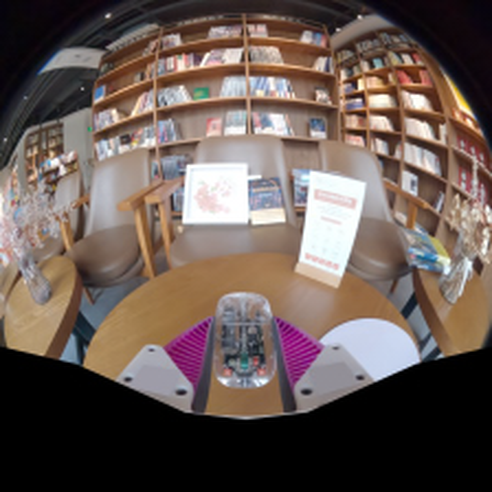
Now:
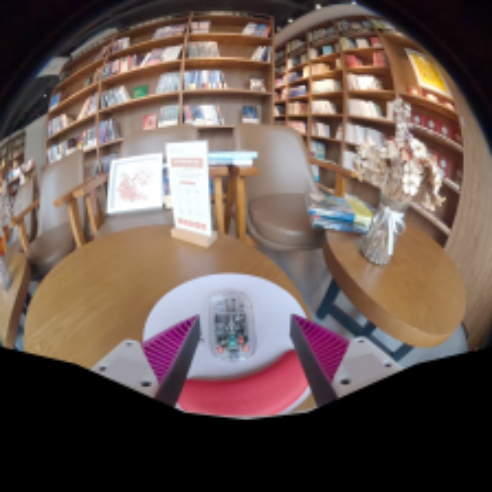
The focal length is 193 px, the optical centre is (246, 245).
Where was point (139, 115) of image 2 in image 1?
[201, 117]
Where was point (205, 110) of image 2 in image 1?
[274, 120]
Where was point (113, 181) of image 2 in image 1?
[189, 188]
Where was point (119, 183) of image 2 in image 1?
[197, 191]
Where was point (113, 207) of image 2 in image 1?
[189, 217]
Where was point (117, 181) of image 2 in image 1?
[194, 188]
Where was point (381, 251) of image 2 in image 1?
[455, 292]
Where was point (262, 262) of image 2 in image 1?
[386, 305]
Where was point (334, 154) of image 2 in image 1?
[393, 173]
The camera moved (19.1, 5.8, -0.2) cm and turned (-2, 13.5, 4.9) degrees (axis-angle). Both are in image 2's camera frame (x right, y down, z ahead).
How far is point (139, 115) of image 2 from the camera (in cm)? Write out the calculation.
In image 1: (201, 117)
Lens distortion: too large to triangulate
Depth by eye: about 143.8 cm
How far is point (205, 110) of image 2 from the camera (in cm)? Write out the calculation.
In image 1: (274, 120)
Lens distortion: too large to triangulate
Depth by eye: about 145.4 cm
